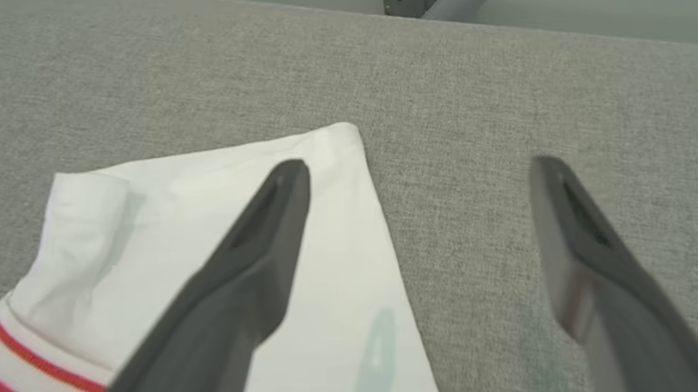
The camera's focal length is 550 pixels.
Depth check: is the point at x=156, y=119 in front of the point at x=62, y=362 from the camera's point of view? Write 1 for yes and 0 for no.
0

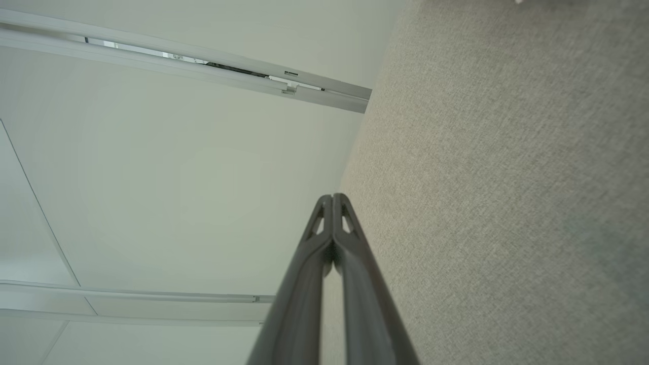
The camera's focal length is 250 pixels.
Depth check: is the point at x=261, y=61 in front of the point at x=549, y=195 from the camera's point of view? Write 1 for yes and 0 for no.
0

